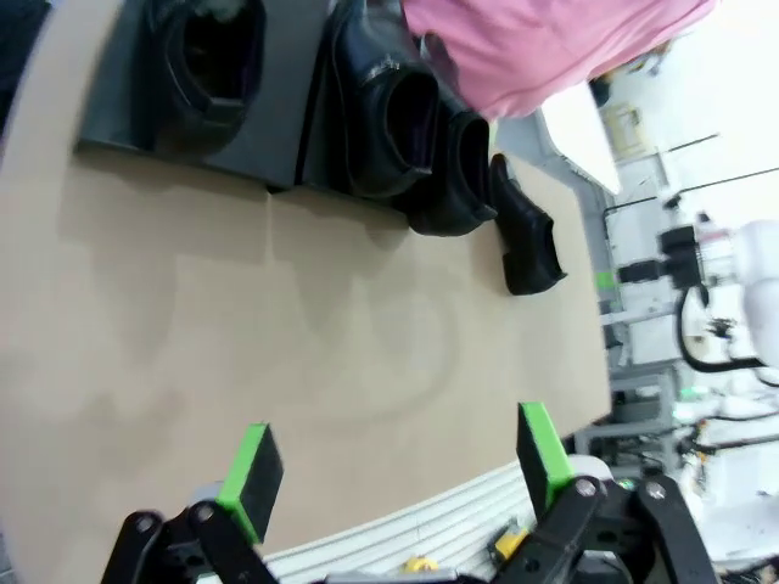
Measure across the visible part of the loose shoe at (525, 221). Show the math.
Real size ≈ 9.6 cm
Edges: (498, 228), (550, 216)
Size in pixels = √((550 - 498)² + (228 - 216)²) = 53 px
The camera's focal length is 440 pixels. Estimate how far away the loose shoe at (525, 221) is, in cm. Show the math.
Depth = focal length · real size / size in pixels = 440 · 9.6 / 53 = 79.7 cm
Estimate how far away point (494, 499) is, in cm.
85.7
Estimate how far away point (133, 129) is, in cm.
30.4
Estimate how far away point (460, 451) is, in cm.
60.5
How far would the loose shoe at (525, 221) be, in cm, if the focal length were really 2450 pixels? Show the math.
Depth = focal length · real size / size in pixels = 2450 · 9.6 / 53 = 443.8 cm
